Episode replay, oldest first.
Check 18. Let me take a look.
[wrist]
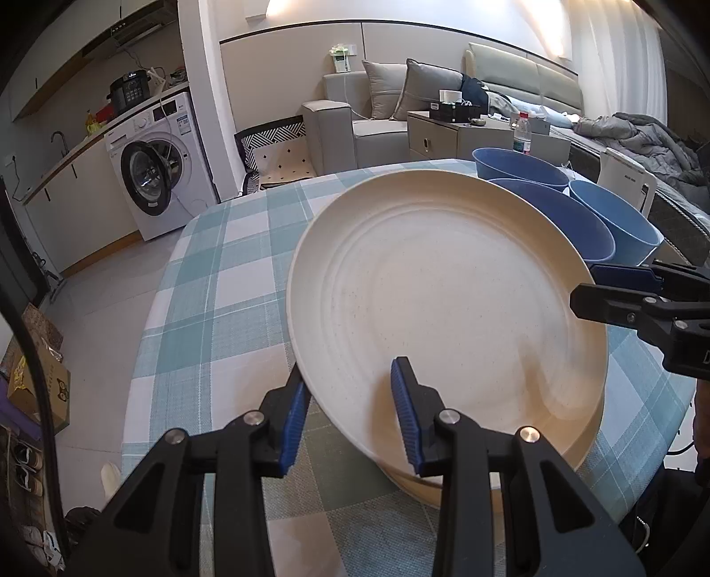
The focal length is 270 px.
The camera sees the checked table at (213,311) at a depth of 28.2 cm.
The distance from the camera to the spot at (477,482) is 4.9 cm.
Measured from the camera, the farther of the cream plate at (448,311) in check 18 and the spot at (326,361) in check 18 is the cream plate at (448,311) in check 18.
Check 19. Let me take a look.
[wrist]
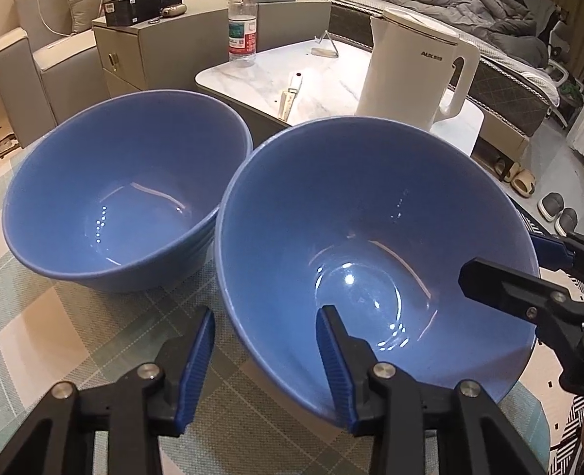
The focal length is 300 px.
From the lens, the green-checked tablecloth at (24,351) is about 14.3 cm away.
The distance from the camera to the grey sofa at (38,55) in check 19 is 78.0 cm.
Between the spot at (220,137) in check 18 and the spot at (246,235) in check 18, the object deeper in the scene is the spot at (220,137) in check 18.
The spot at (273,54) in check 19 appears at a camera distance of 70.0 cm.
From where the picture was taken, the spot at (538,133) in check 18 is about 80.4 cm away.
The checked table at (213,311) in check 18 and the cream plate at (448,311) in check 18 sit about 25.2 cm from each other.
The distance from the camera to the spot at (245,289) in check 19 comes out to 12.0 cm.
